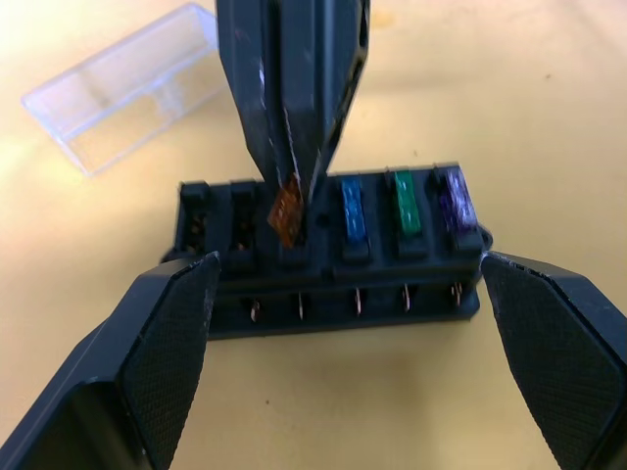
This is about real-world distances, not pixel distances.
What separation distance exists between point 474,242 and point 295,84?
66mm

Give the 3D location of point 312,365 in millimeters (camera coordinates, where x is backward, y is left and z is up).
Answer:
(-122, 1, -42)

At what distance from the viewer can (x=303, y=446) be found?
0.110 m

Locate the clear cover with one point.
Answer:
(127, 82)

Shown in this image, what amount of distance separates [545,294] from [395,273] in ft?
0.144

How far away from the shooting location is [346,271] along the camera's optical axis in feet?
0.360

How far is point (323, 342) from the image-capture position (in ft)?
0.416

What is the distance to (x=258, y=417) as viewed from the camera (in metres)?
0.113

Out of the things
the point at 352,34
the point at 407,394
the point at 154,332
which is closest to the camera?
the point at 154,332

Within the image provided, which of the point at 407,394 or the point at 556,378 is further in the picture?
the point at 407,394

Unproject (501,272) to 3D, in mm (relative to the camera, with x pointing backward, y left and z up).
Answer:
(-92, -45, -10)

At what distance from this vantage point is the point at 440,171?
12.2 cm

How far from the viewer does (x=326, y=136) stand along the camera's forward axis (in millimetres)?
96

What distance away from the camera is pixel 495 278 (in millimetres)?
94

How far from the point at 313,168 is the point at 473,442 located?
0.282ft

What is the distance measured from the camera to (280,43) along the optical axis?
0.089 metres

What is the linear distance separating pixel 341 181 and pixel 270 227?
1.05 inches

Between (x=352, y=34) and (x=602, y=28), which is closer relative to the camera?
(x=352, y=34)
